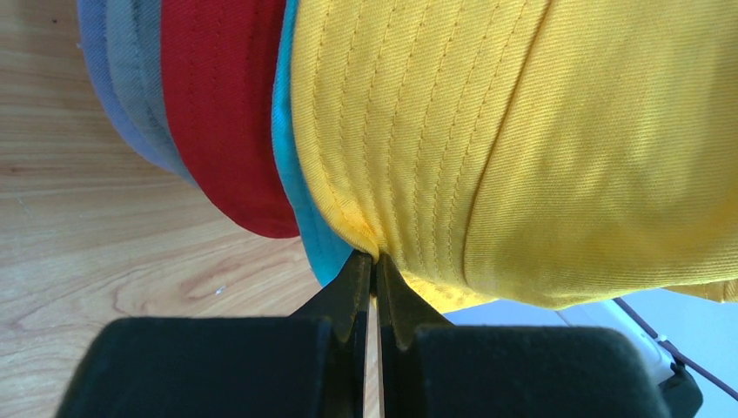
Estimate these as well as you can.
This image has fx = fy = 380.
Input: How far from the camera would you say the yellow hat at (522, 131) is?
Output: 10.2 centimetres, roughly.
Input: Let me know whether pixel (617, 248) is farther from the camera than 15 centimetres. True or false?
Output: false
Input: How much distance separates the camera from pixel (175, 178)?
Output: Maybe 23.0 centimetres.
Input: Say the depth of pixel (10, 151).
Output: Somewhere near 16.0 centimetres.
